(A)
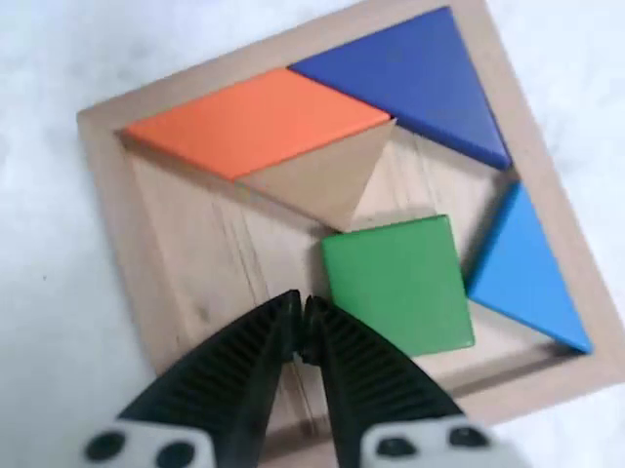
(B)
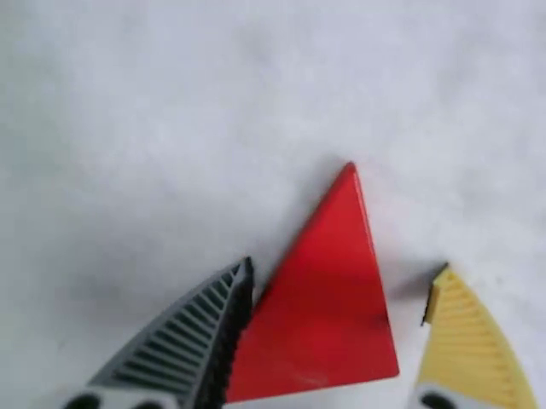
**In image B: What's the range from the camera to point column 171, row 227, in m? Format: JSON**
{"result_m": 0.12}

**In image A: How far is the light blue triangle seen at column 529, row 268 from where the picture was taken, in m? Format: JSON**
{"result_m": 0.14}

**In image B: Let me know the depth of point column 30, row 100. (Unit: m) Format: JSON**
{"result_m": 0.11}

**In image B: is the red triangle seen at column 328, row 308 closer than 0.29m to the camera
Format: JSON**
{"result": true}

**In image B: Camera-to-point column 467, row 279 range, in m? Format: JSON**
{"result_m": 0.12}

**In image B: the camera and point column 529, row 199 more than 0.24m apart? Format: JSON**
{"result": false}

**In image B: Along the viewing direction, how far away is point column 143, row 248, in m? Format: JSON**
{"result_m": 0.12}

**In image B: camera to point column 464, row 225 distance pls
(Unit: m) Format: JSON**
{"result_m": 0.11}

